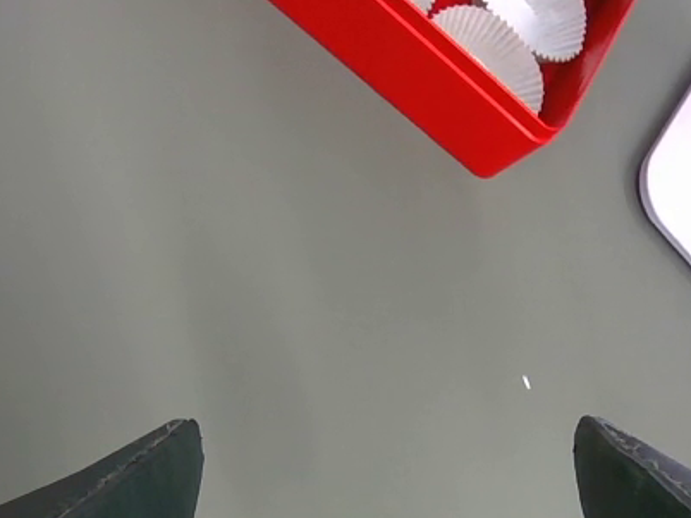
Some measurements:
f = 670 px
What distance lies between the box at [391, 80] and the tips of the gripper?
26.1 cm
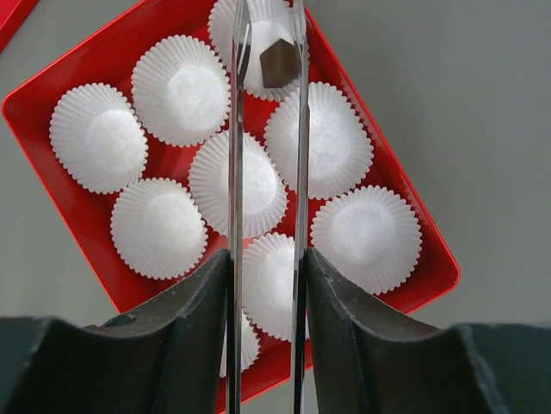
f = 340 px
What distance lies between the red box at [52, 95] and the tips of the gripper?
20.0 cm
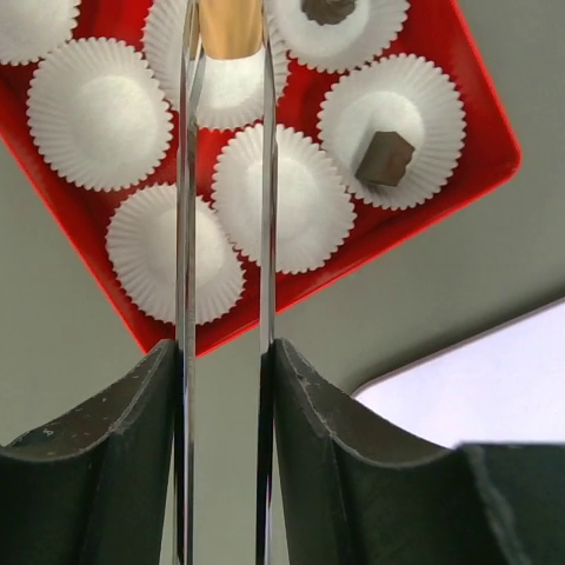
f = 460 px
What distance lies between the red box at [480, 164] and the tips of the gripper?
16.7 cm
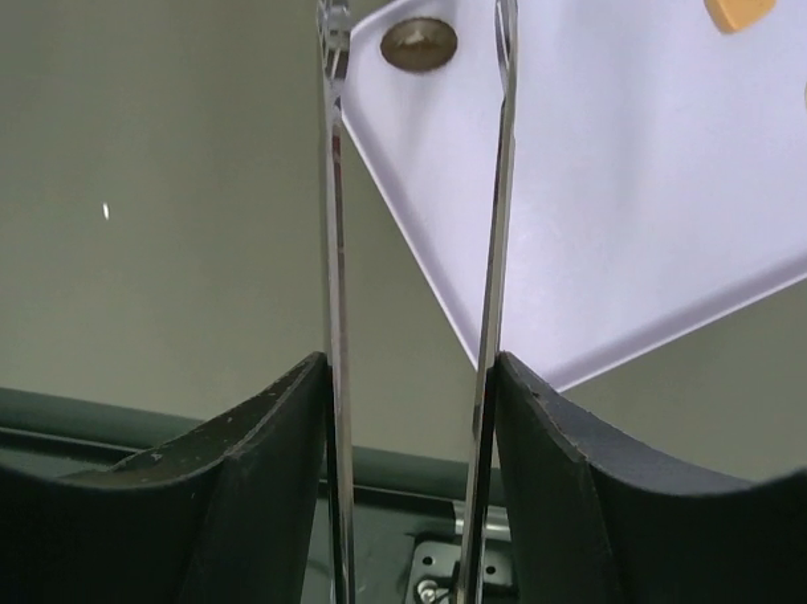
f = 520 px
What distance lies between the lilac board at [636, 180] and the tips of the gripper?
19.0 cm
